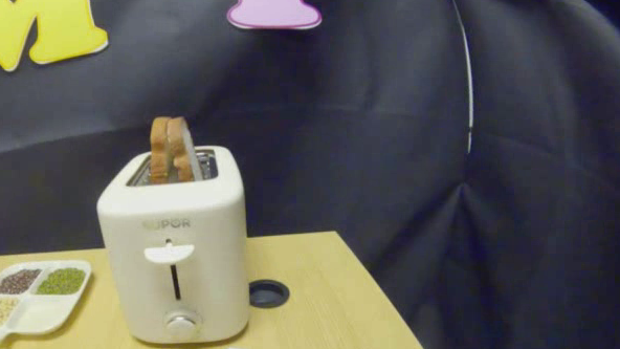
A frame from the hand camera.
Out of point (58, 48) and point (96, 302), which one is the farther away?
A) point (58, 48)
B) point (96, 302)
Answer:
A) point (58, 48)
Out of point (0, 213) and point (456, 151), which one is the farther away?
A) point (0, 213)
B) point (456, 151)
Answer:
B) point (456, 151)
Give me the depth of point (288, 149).
A) 32.2 centimeters
B) 59.7 centimeters
Answer:
B) 59.7 centimeters
Distance between point (96, 302) and point (0, 213) please
A) 36.4 centimeters
B) 18.4 centimeters
C) 9.3 centimeters
D) 4.7 centimeters
Answer:
A) 36.4 centimeters
Distance from point (364, 55) to point (267, 43)?
A) 40.0 centimeters
B) 191.5 centimeters
C) 87.5 centimeters
D) 18.3 centimeters
Answer:
D) 18.3 centimeters
What's the range from the camera to point (267, 43)?
A) 10.5 centimeters
B) 31.7 centimeters
C) 18.3 centimeters
D) 54.9 centimeters
Answer:
D) 54.9 centimeters
How far back from the lens is point (364, 55)?
A) 60.6 centimeters
B) 30.3 centimeters
Answer:
A) 60.6 centimeters
Roughly how far is point (456, 151) from point (288, 149) in the actual scene?
A) 179.6 centimeters
B) 392.7 centimeters
C) 37.6 centimeters
D) 82.2 centimeters
Answer:
C) 37.6 centimeters
